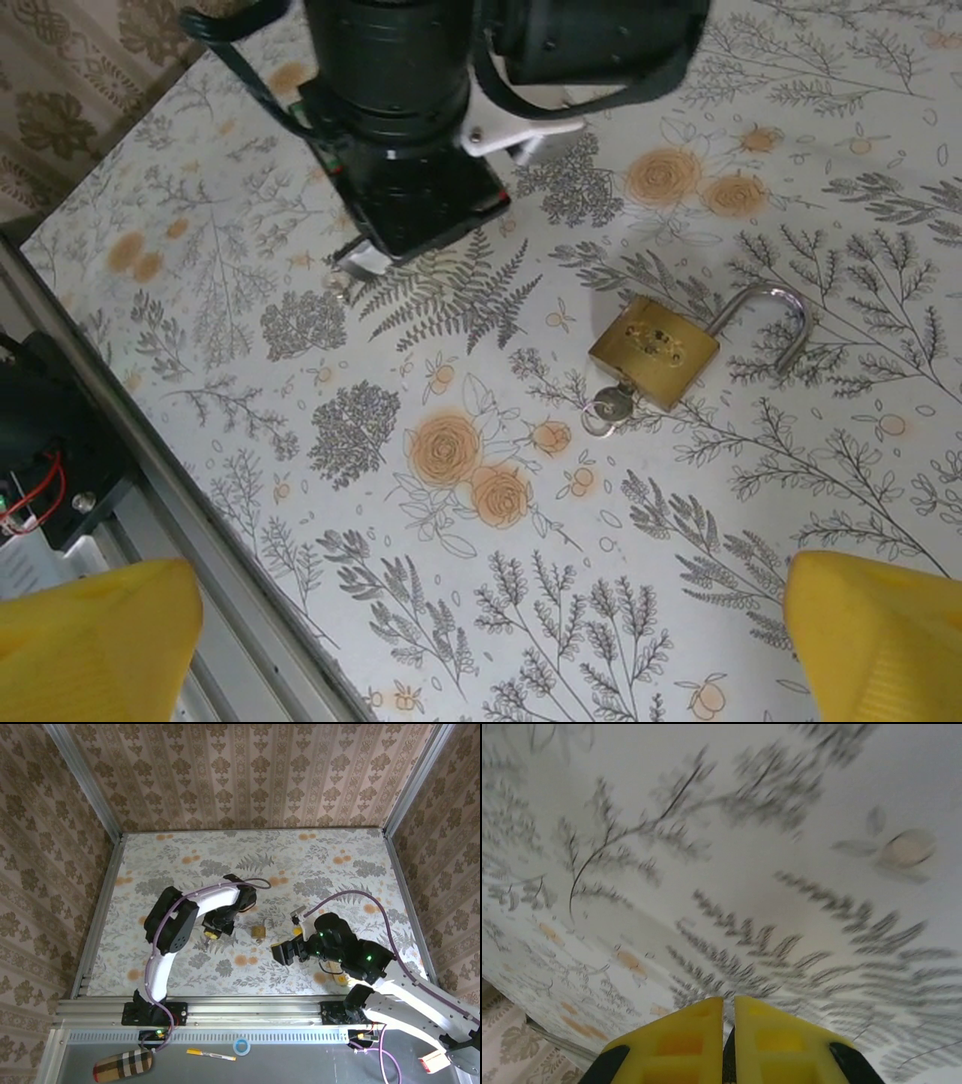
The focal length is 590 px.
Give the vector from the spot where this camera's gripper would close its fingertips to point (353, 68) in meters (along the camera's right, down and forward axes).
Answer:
(-0.043, -0.128, 0.092)

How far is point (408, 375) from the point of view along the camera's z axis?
1.103 ft

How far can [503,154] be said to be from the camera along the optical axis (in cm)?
38.2

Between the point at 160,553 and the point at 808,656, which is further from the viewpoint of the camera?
the point at 160,553

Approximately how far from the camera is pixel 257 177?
46.6 centimetres

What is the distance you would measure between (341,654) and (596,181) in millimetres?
290

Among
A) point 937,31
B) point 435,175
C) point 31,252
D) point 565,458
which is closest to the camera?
point 435,175

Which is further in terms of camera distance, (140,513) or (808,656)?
(140,513)

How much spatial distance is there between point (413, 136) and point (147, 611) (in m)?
0.18

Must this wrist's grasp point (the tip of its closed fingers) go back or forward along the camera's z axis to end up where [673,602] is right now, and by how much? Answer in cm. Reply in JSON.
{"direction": "forward", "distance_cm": 15.0}

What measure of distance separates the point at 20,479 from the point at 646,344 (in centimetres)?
41.2

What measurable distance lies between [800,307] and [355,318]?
0.25 meters

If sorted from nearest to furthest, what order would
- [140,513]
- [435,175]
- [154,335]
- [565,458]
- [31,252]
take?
[435,175] → [565,458] → [140,513] → [154,335] → [31,252]

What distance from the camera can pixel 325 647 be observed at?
287 millimetres

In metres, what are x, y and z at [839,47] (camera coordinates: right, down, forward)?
(0.199, -0.176, 0.326)

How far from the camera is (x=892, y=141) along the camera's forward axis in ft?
0.96

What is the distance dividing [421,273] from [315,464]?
0.13 meters

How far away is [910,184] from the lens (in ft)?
0.92

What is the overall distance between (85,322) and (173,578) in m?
0.47

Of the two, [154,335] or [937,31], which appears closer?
[937,31]

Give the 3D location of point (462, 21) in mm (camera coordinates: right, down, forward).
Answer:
(-7, -104, 180)

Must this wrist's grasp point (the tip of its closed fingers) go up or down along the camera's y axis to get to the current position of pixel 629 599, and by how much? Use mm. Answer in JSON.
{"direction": "down", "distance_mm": 66}

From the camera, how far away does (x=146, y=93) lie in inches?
25.16

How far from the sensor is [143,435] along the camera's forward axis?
393mm

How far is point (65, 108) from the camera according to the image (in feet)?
1.95

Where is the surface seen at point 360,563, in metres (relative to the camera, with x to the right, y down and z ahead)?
(-0.063, 0.103, 0.299)

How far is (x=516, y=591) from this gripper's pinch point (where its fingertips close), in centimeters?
18.7
